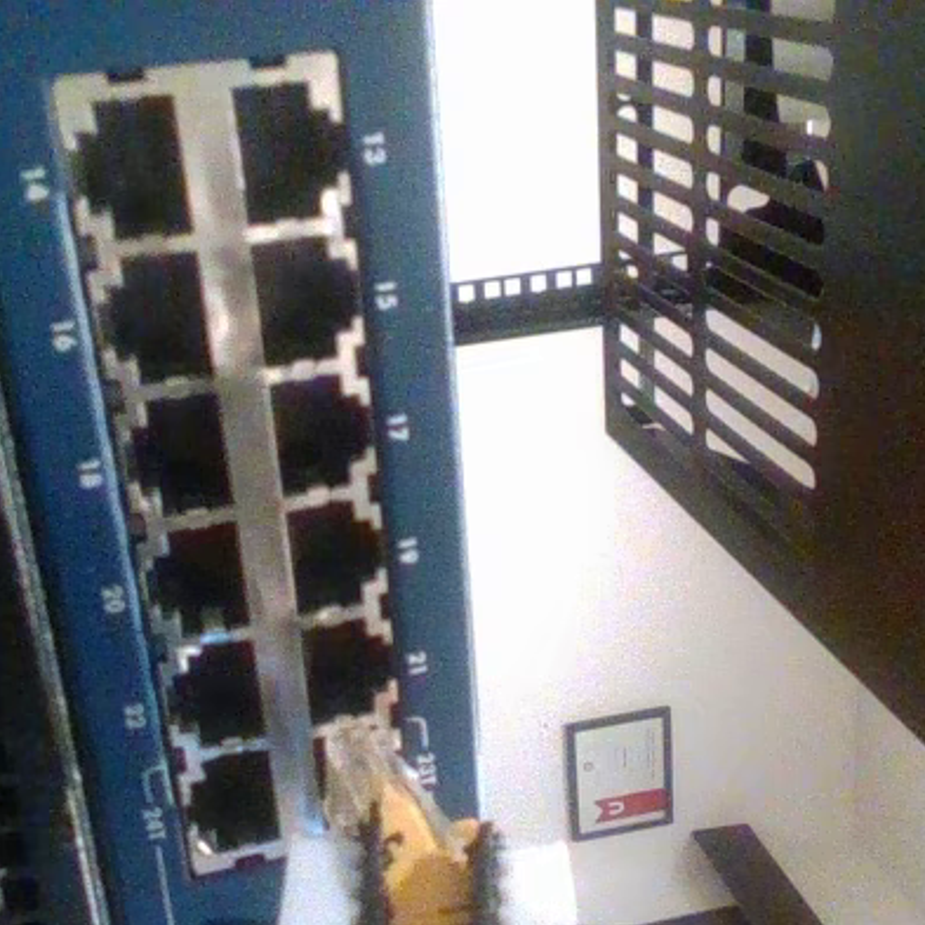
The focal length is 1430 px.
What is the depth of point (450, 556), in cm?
15.2
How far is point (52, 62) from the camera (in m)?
0.12
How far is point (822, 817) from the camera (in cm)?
424.9
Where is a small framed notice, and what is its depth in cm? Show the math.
Location: (617, 752)
Edge pixels: (569, 775), (673, 770)
Span in pixels = √((673 - 569)² + (775 - 770)²) = 104 px
True span ≈ 30.5 cm
Distance from the camera = focal length · true span / span in pixels = 1430 · 30.5 / 104 = 419.4 cm
